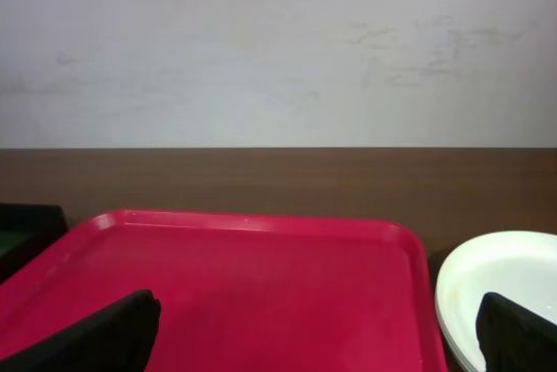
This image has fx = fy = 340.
So is the plates located at (551, 271) left of the fingers, or right of them? Answer in a sentence.
With respect to the fingers, the plates located at (551, 271) is located on the right.
How far is it, along the gripper's heading, from the fingertips to the plates located at (551, 271) in inches? Answer in a sentence.
The plates located at (551, 271) lies ahead of the gripper tips, along the gripper axis, by 7.1 inches.
